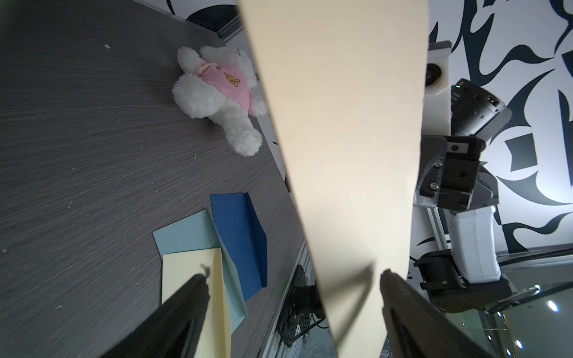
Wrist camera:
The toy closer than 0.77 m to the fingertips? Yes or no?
Yes.

